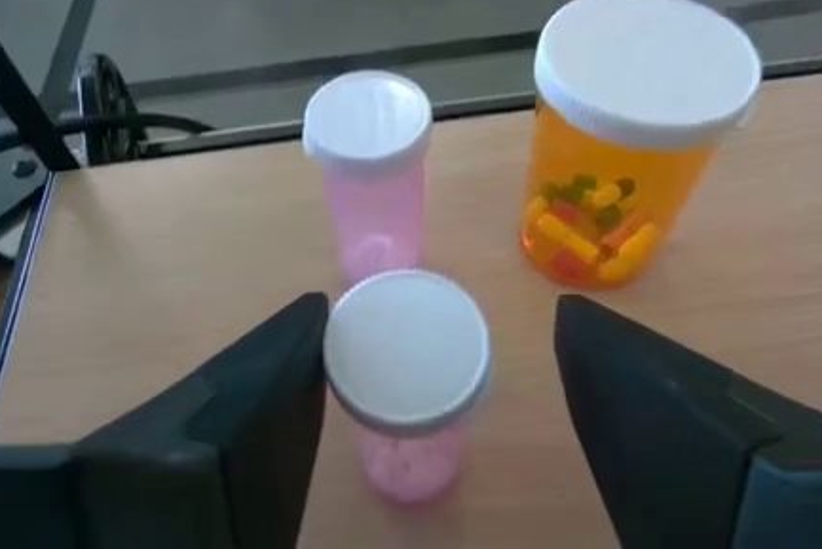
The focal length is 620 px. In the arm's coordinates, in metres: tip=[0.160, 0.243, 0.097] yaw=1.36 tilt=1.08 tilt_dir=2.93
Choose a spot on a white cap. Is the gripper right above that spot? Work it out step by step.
White cap: pixel (403, 378)
Going straight down, the gripper lands at: (445, 320)
Offset right in the image ~ -0.008 m
Offset up in the image ~ -0.016 m
Image right, in the arm's axes = (cos(yaw), sin(yaw)) = (cos(1.36), sin(1.36)) = (0.209, 0.978)
Image up, in the arm's axes = (-sin(yaw), cos(yaw)) = (-0.978, 0.209)
Move = offset right * image right + offset up * image up = -0.008 * (0.209, 0.978) + (-0.016) * (-0.978, 0.209) = (0.014, -0.011) m
Target = tip + move = (0.160, 0.243) + (0.014, -0.011) = (0.174, 0.232) m
Length of the move = sqrt(0.014**2 + (-0.011)**2) = 0.018 m
Lined up (within 0.02 m)? 0.018 < 0.02, so yes
